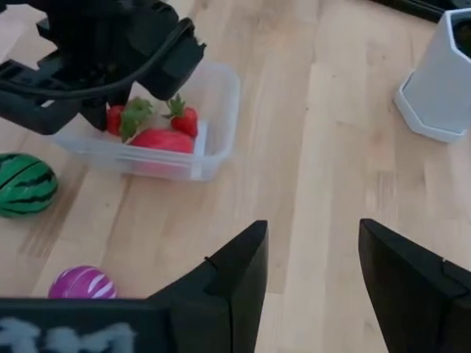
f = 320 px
If the pink ball at pixel (82, 283) were moved to the opposite side of the gripper, would it then be to the left of the gripper from the camera's view?
No.
If you push the pink ball at pixel (82, 283) sideways from its right side, as seen from the camera, does it move away from the gripper or toward the gripper?
Away from the gripper.
If I push the striped watermelon ball at pixel (13, 184) from its left side, will it move away from the centre or toward the centre of the photo?
Toward the centre.
To approach the striped watermelon ball at pixel (13, 184), should a gripper at the image's centre head right or left in the picture?
Left.
